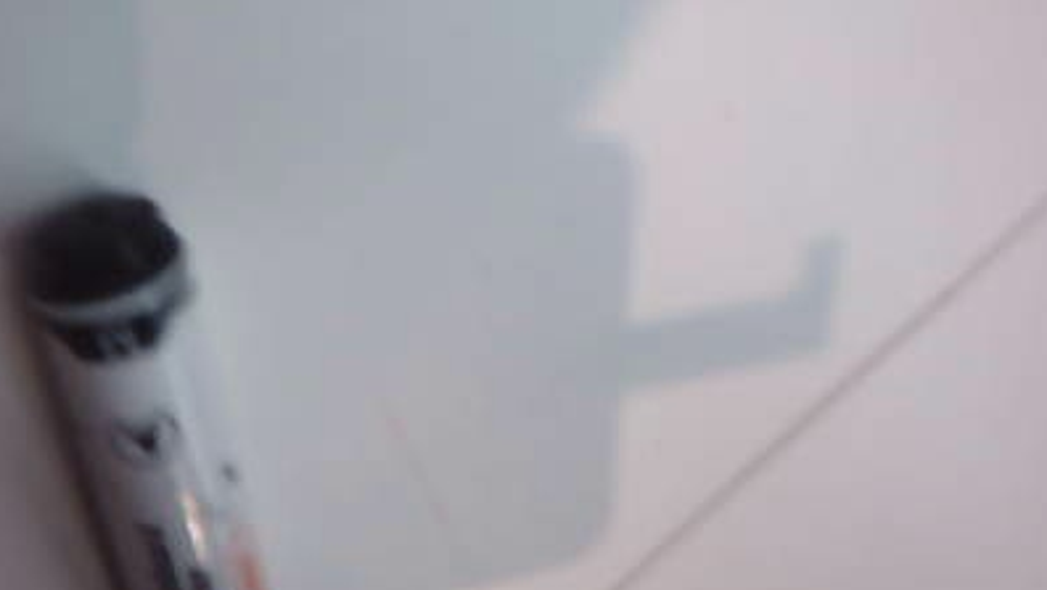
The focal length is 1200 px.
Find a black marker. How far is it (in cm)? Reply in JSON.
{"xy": [109, 287], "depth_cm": 12.0}
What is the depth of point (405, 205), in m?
0.141
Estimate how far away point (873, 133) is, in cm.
16.5
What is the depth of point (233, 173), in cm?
13.2
